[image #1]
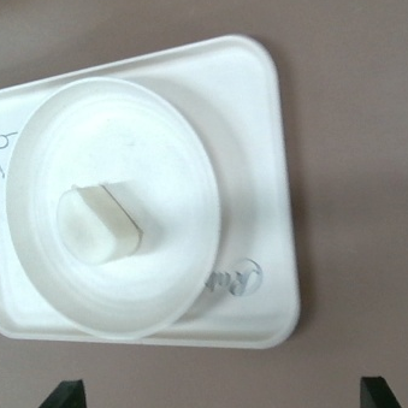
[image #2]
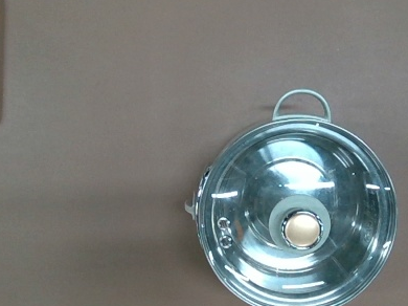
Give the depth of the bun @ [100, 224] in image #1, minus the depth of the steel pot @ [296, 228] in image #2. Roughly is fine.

-10 cm

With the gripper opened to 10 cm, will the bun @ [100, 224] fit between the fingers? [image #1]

Yes

